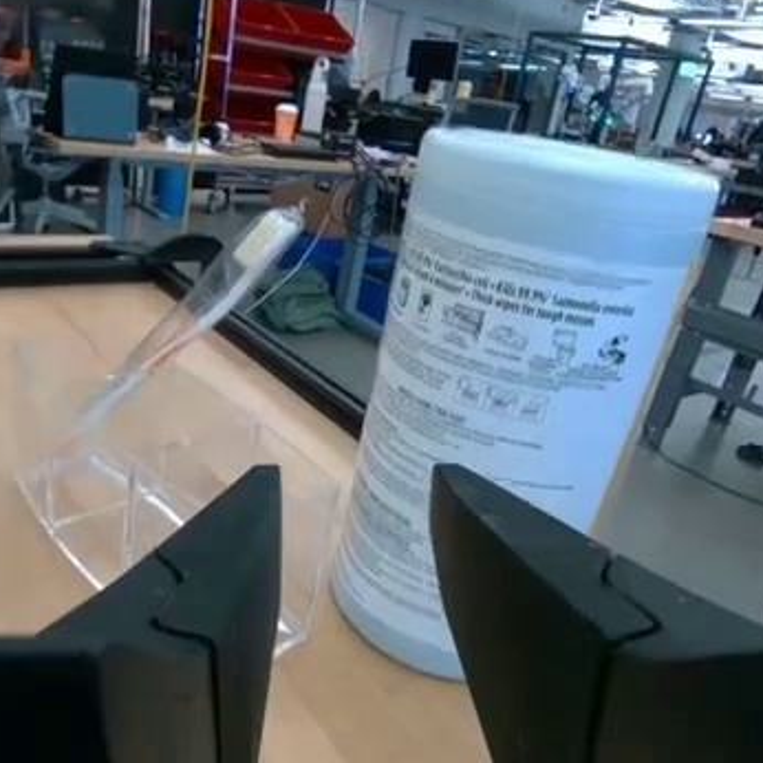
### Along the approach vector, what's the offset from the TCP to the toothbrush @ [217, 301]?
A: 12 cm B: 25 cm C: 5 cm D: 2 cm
B

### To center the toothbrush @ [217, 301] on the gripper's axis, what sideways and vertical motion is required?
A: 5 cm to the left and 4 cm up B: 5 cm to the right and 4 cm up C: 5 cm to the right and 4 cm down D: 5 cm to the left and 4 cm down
D

